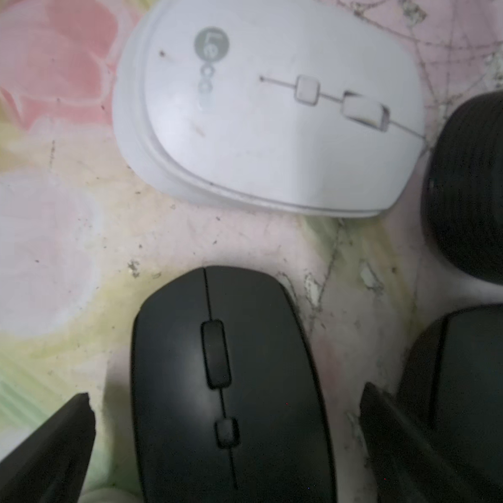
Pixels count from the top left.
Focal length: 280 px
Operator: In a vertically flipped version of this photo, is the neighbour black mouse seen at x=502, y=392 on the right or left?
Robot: Right
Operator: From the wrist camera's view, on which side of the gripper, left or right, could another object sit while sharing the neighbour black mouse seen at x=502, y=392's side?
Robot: Right
